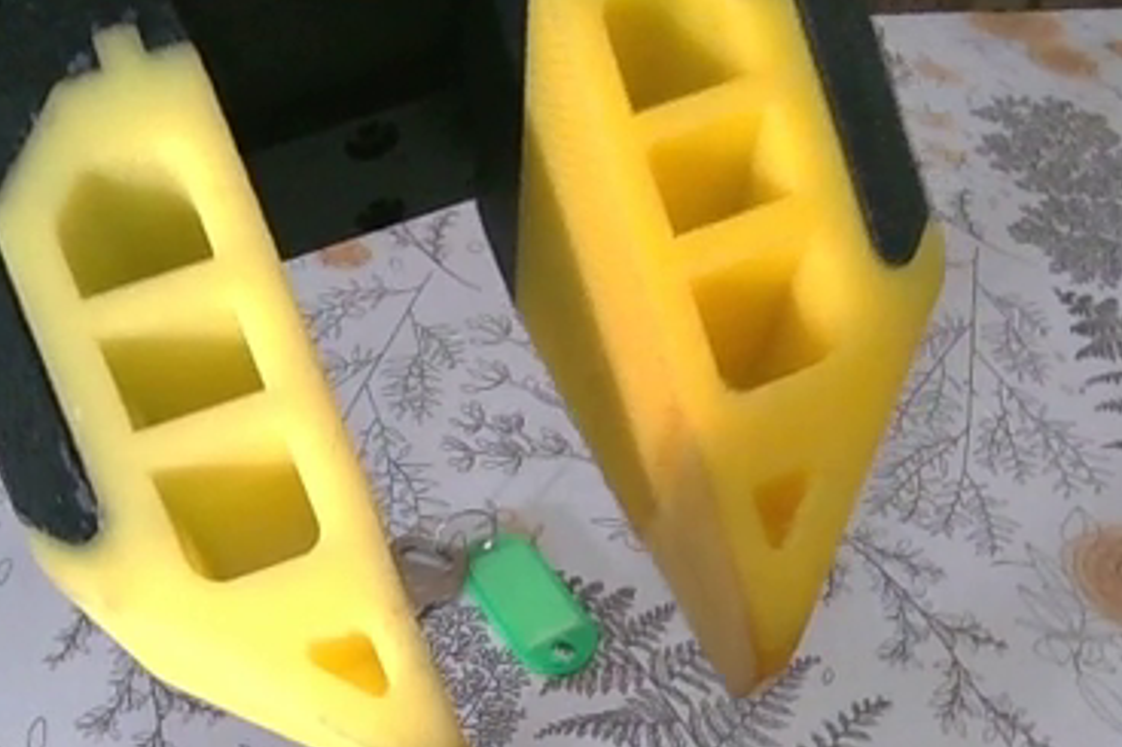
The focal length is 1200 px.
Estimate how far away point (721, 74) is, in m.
0.101
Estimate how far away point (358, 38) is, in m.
0.124
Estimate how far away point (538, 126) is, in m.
0.108
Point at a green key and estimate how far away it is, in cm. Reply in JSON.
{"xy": [516, 586], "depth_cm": 31.5}
